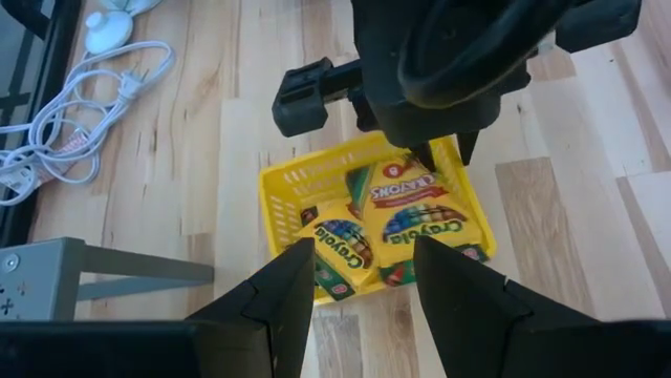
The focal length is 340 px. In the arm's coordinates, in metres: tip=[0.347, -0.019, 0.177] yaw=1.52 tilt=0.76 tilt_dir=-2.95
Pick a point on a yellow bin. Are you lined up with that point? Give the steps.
Yellow bin: at (299, 183)
Spot straight below the gripper: (402, 297)
Offset right in the image ≈ -0.076 m
Offset up in the image ≈ 0.089 m
Image right, in the arm's axes = (cos(yaw), sin(yaw)) = (cos(1.52), sin(1.52)) = (0.051, 0.999)
Image up, in the arm's axes = (-sin(yaw), cos(yaw)) = (-0.999, 0.051)
Move = offset right * image right + offset up * image up = -0.076 * (0.051, 0.999) + 0.089 * (-0.999, 0.051) = (-0.093, -0.071) m
New position = tip + move = (0.347, -0.019) + (-0.093, -0.071) = (0.254, -0.090) m
Distance to move = sqrt((-0.093)^2 + (-0.071)^2) = 0.117 m
Lined up (within 0.02 m)? 0.117 >= 0.02, so no
